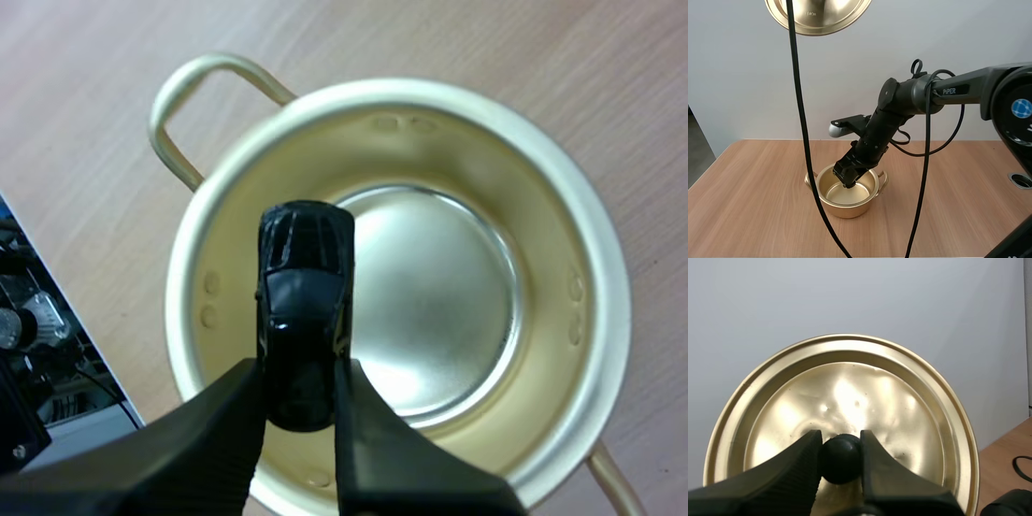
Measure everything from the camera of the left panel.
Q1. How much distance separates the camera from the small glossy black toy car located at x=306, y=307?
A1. 11.0 centimeters

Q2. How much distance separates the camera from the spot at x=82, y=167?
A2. 27.2 centimeters

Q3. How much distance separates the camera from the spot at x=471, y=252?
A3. 20.6 centimeters

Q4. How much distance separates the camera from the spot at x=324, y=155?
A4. 18.0 centimeters

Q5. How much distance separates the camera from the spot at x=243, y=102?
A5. 24.9 centimeters

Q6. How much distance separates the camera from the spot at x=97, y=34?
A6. 27.8 centimeters

